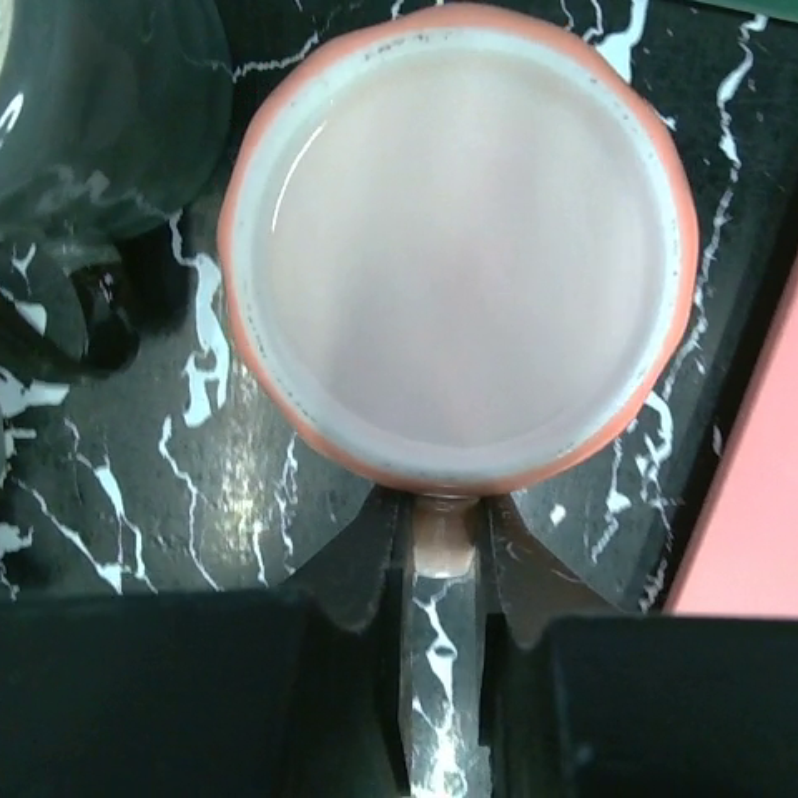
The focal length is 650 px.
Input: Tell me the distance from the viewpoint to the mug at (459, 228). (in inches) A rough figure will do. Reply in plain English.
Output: The mug at (459, 228) is at a depth of 4 in.
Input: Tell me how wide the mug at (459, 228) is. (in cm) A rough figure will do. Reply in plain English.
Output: The mug at (459, 228) is approximately 8 cm in width.
